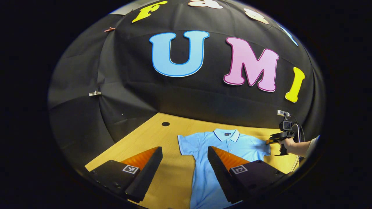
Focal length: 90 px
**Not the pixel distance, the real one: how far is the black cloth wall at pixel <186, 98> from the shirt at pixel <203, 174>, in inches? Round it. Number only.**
18

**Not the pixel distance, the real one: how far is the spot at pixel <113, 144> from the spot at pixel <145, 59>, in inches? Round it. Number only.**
30

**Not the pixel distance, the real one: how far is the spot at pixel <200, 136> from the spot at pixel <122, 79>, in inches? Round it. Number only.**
27

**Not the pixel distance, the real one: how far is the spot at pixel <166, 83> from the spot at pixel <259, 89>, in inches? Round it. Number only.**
21

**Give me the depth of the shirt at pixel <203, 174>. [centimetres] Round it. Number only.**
24

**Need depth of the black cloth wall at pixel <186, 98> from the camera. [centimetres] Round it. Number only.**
54

